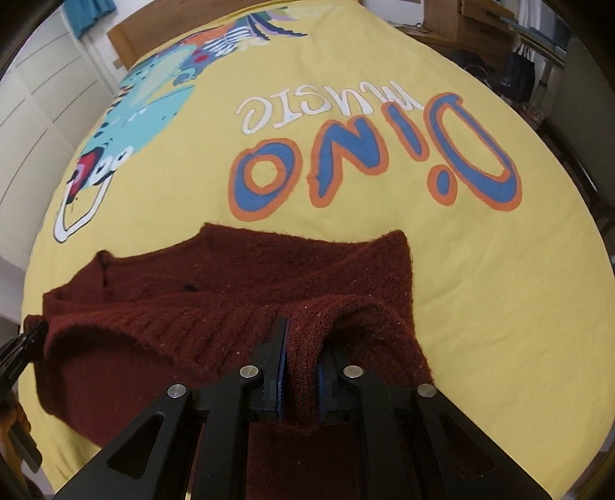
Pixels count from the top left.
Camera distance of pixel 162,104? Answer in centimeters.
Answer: In camera coordinates, pixel 162,104 has a depth of 43.0 cm.
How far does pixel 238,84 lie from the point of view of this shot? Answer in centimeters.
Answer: Pixel 238,84 appears at a camera distance of 36.9 cm.
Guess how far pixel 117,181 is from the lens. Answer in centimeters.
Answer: Seen from the camera, pixel 117,181 lies at a depth of 31.2 cm.
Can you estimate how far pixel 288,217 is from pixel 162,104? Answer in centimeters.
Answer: distance from pixel 162,104 to pixel 288,217 is roughly 55.3 cm
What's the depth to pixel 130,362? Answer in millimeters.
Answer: Along the camera's viewing axis, pixel 130,362 is 150 mm out.
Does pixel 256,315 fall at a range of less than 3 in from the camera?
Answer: Nope
